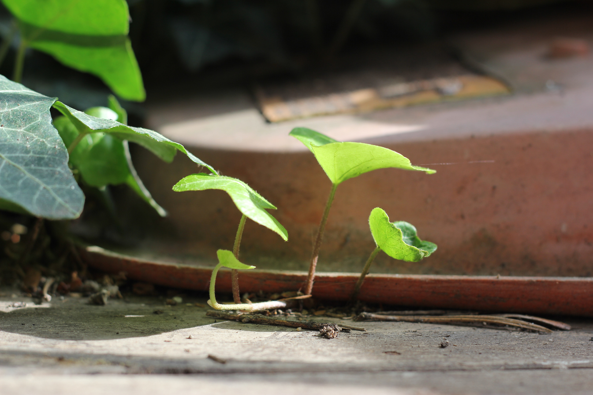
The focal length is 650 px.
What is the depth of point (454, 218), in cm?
24.6
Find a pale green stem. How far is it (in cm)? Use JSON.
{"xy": [319, 243], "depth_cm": 21.5}
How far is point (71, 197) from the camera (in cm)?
17.3
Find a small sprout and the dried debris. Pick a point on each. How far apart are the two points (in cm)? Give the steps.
Small sprout: at (345, 170), depth ≈ 20.4 cm
Dried debris: at (469, 322), depth ≈ 21.8 cm
Offset in the image plane ≈ 6.6 cm
Depth offset = 21.8 - 20.4 = 1.4 cm
Distance = √(offset in the image plane² + depth offset²) = √(6.6² + 1.4²) = 6.7 cm
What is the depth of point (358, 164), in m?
0.201
